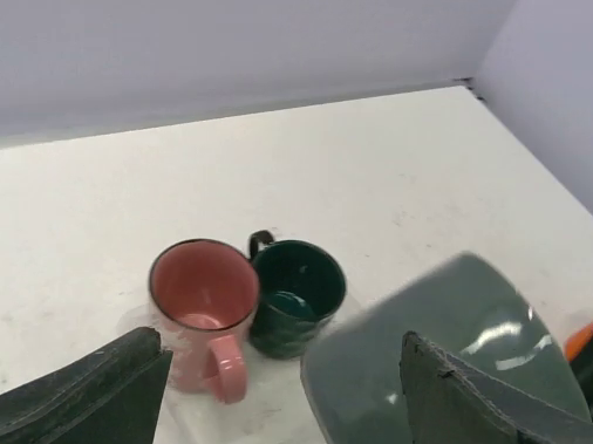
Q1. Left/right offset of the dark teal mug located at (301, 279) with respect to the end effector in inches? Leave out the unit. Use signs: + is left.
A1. -0.3

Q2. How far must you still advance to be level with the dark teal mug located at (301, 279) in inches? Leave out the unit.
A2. 9.7

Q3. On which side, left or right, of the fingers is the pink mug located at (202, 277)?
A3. left

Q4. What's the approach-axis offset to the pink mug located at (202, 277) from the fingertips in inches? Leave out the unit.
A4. 7.8

